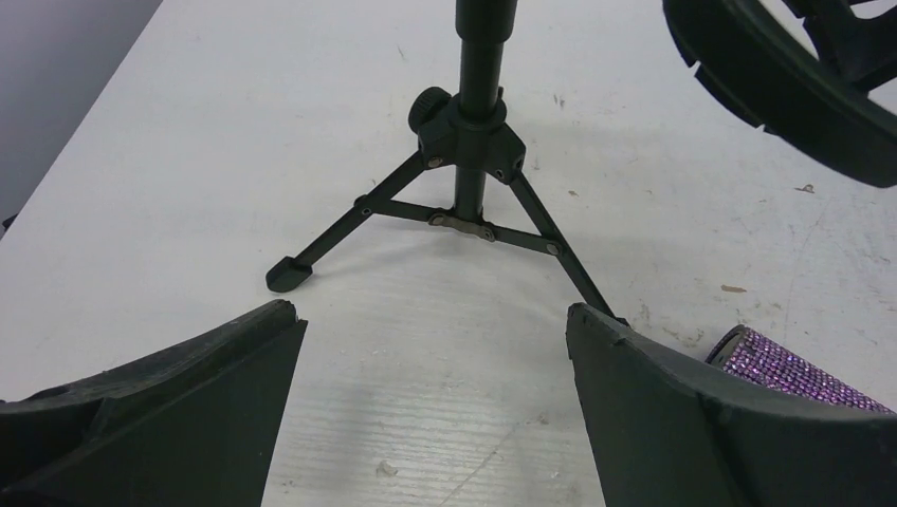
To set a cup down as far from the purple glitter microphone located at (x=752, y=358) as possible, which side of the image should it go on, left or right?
left
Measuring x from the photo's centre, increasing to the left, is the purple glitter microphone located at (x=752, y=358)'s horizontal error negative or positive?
negative
